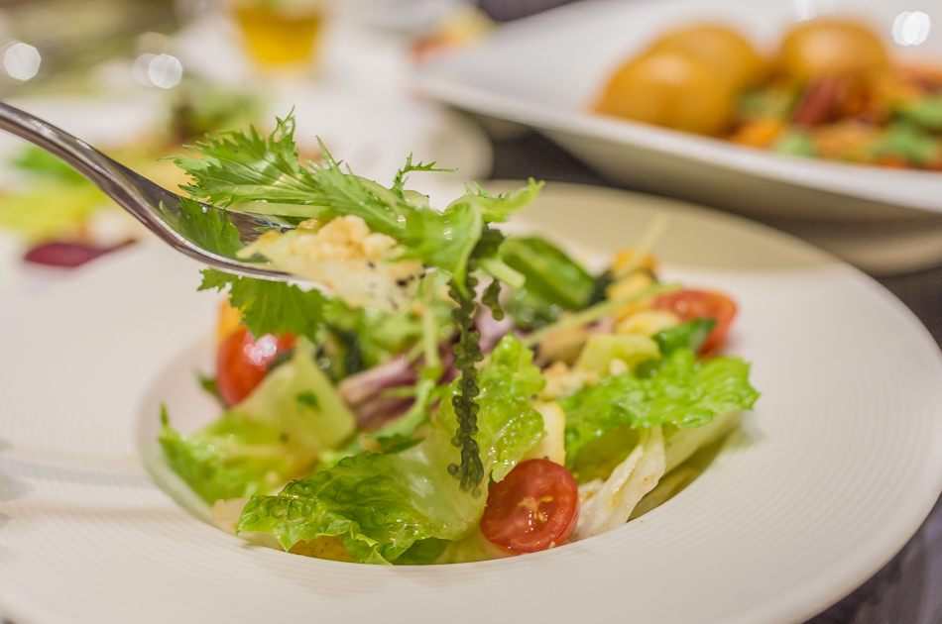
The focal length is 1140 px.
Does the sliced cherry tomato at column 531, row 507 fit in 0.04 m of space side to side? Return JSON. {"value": true}
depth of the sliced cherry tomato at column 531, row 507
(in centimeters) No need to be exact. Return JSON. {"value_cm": 28}
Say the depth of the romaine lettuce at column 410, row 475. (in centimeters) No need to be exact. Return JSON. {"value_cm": 28}
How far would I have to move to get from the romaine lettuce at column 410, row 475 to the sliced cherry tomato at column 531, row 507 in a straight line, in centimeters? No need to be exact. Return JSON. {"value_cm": 3}
